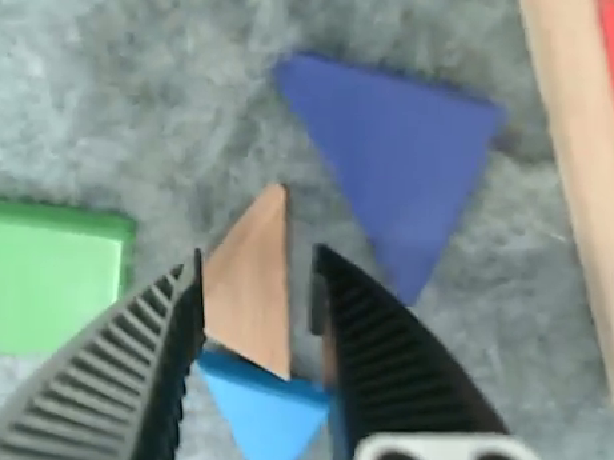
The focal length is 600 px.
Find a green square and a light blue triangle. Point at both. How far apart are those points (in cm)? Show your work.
Green square: at (37, 272), depth ≈ 11.9 cm
Light blue triangle: at (267, 418), depth ≈ 13.5 cm
Offset across the image ≈ 5.7 cm
Depth offset = 13.5 − 11.9 = 1.6 cm
Distance = √(offset across the image² + depth offset²) = √(5.7² + 1.6²) = 5.9 cm
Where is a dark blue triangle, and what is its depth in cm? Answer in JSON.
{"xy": [396, 154], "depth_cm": 10.6}
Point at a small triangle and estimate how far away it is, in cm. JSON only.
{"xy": [252, 300], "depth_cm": 12.5}
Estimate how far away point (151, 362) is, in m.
0.09
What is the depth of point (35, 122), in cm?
11.3
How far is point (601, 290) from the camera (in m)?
0.13
